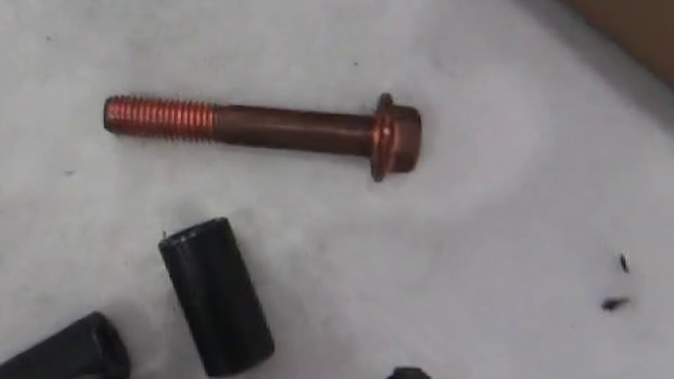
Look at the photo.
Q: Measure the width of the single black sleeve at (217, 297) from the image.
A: 0.7 inches
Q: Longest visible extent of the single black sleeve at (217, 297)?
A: 1.4 inches
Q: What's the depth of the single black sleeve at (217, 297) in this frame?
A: 6.2 inches
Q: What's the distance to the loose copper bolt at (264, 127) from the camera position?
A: 6.3 inches
